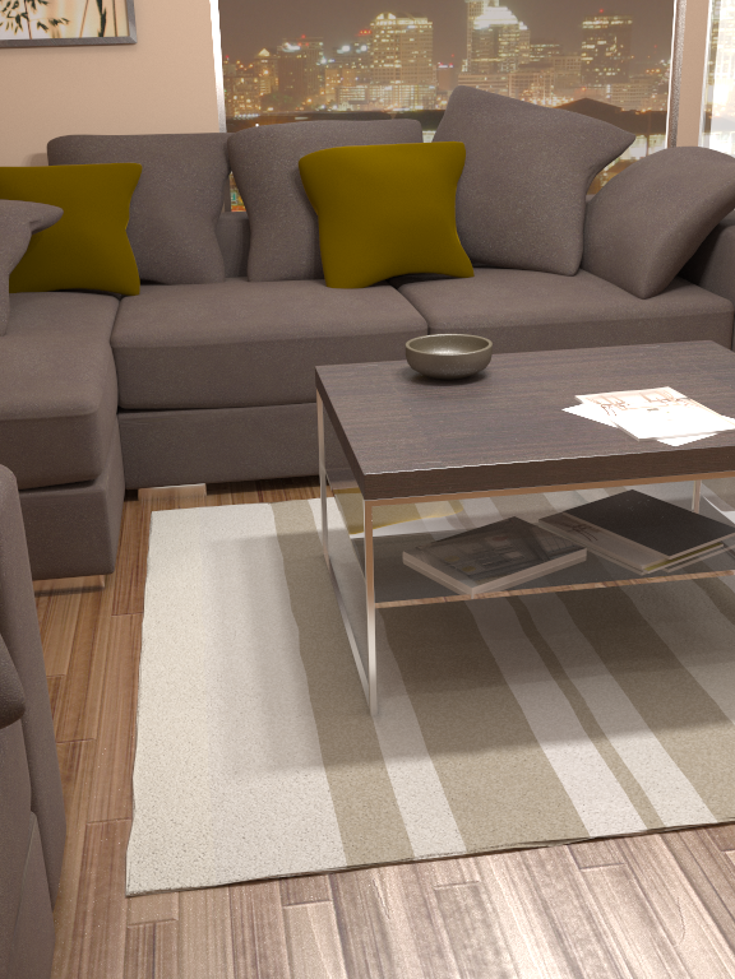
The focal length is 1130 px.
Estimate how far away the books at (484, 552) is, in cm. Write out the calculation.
Edge pixels: (403, 560), (586, 551)
Physical size ~ 41.0 cm
Size in pixels = sqrt((586 - 403)**2 + (560 - 551)**2) = 183 px
Distance from the camera = focal length * physical size / size in pixels = 1130 * 41.0 / 183 = 253.2 cm
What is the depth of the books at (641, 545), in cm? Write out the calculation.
Edge pixels: (540, 520), (734, 534)
Physical size ~ 45.8 cm
Size in pixels = sqrt((734 - 540)**2 + (534 - 520)**2) = 195 px
Distance from the camera = focal length * physical size / size in pixels = 1130 * 45.8 / 195 = 265.4 cm
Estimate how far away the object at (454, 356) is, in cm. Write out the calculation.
Edge pixels: (405, 356), (491, 356)
Physical size ~ 21.9 cm
Size in pixels = 491 - 405 = 86 px
Distance from the camera = focal length * physical size / size in pixels = 1130 * 21.9 / 86 = 287.8 cm
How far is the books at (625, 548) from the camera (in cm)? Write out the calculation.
Edge pixels: (539, 519), (704, 551)
Physical size ~ 39.1 cm
Size in pixels = sqrt((704 - 539)**2 + (551 - 519)**2) = 168 px
Distance from the camera = focal length * physical size / size in pixels = 1130 * 39.1 / 168 = 263.0 cm
